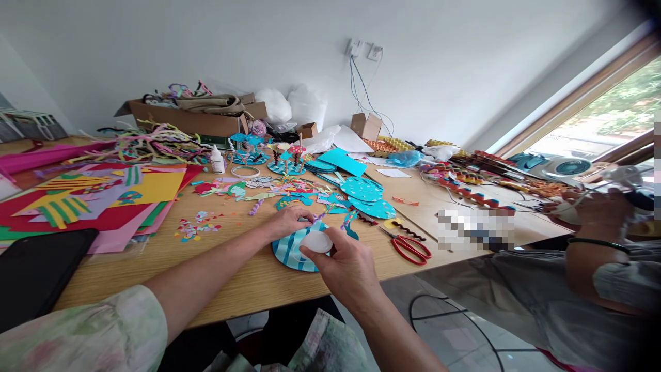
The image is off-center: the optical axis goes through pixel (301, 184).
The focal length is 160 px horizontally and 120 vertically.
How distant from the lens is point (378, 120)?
1243 millimetres

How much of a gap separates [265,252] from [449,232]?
497 millimetres

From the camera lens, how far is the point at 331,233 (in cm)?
20.5

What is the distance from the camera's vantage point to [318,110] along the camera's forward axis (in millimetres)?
1026

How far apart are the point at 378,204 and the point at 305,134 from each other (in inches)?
25.35

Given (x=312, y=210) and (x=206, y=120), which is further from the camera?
(x=206, y=120)

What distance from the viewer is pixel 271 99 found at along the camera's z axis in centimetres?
87.3

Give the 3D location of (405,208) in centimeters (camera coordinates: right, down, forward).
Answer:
(33.3, 10.0, 51.7)

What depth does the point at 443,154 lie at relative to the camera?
118.3 centimetres

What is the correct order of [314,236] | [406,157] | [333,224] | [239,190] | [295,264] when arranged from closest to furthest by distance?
[314,236] < [295,264] < [333,224] < [239,190] < [406,157]

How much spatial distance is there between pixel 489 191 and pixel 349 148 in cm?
81.3

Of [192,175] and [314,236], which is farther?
[192,175]

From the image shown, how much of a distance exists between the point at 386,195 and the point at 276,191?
39.3cm

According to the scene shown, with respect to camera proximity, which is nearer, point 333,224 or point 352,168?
point 333,224

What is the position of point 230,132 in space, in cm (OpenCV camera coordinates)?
(-26.2, -25.7, 59.6)

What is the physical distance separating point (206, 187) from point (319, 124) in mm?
934

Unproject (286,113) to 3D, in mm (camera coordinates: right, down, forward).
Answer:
(-91, -545, 930)

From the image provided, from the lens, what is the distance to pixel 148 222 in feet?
0.952

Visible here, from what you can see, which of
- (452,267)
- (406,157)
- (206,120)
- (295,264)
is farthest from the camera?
(406,157)

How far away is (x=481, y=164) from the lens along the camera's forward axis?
126.4 cm

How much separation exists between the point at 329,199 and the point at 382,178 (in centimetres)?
38.9

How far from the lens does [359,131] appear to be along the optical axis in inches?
46.06

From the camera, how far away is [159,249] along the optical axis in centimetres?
26.2
